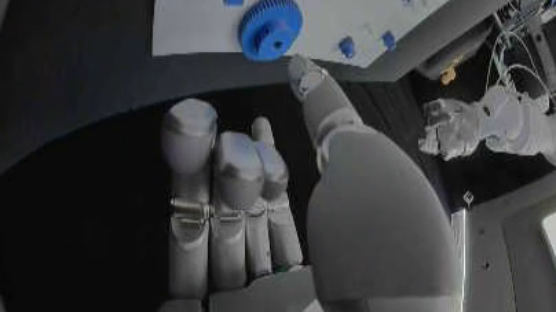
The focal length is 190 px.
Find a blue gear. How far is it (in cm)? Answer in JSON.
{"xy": [267, 30], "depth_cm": 13.7}
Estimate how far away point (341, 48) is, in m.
0.243
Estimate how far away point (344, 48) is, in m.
0.240
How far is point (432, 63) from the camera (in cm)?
125.6
